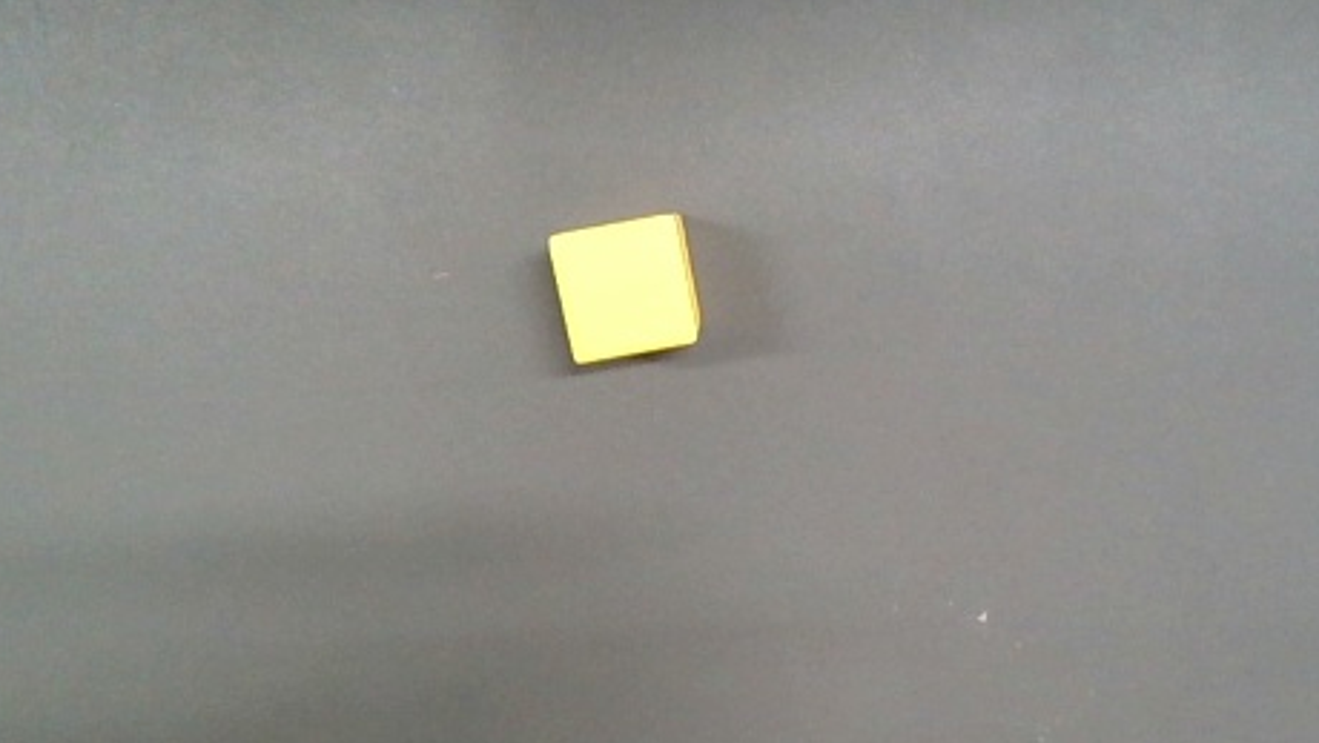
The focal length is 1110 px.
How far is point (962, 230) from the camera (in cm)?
47.0
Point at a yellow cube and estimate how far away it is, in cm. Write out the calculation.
Position in the image: (623, 276)
Edge pixels: (614, 225), (638, 355)
Span in the image = sqrt((638 - 614)^2 + (355 - 225)^2) = 132 px
Actual span ≈ 5.0 cm
Depth = focal length * actual span / span in the image = 1110 * 5.0 / 132 = 42.0 cm
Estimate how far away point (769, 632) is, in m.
0.519
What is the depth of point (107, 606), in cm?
51.2
